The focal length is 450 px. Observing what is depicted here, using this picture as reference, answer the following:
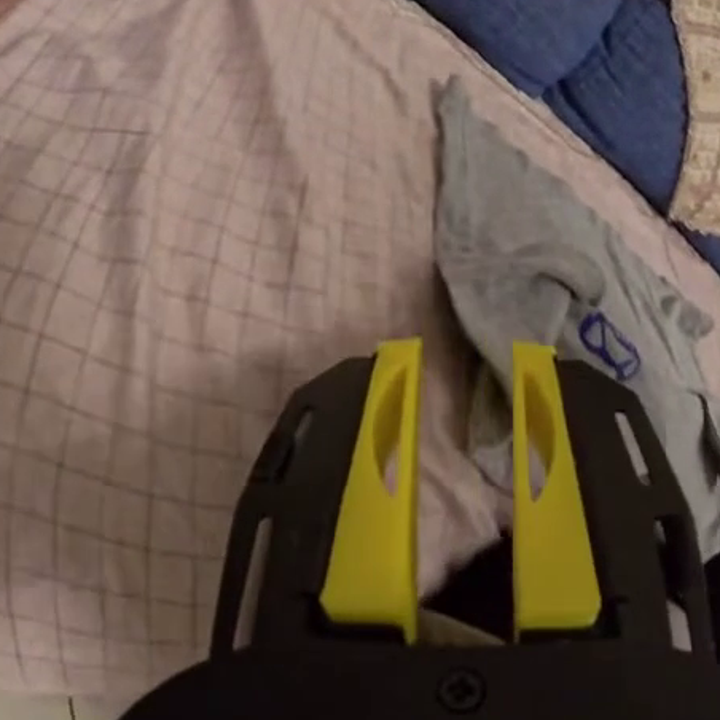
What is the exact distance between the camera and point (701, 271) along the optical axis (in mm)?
1248

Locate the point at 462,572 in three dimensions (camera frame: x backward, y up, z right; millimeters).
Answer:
(-353, -184, 81)

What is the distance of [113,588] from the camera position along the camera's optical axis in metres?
0.20

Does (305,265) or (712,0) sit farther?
(712,0)

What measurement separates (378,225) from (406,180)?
0.09 metres

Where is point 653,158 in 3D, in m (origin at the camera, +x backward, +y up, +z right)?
(-1.005, 0.590, 0.814)

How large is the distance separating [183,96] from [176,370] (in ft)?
0.76

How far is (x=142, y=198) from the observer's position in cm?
27.9

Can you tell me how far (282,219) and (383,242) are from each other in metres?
0.10

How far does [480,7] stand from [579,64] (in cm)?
35.3

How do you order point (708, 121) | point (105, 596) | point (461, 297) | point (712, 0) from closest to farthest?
point (105, 596) → point (461, 297) → point (712, 0) → point (708, 121)

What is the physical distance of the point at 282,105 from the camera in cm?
38.9

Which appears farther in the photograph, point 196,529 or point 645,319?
point 645,319

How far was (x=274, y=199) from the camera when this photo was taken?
1.137 feet

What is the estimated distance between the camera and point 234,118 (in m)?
0.35

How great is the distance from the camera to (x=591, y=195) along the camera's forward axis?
81.6cm

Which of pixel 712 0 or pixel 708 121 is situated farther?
pixel 708 121

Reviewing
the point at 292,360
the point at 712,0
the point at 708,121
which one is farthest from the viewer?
the point at 708,121

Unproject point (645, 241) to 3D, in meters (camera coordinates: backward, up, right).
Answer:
(-0.931, 0.303, 0.702)

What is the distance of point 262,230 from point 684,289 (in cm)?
117.5

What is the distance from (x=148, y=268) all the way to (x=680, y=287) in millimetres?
1233

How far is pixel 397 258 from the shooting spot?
0.41m

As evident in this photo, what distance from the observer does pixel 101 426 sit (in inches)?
8.99
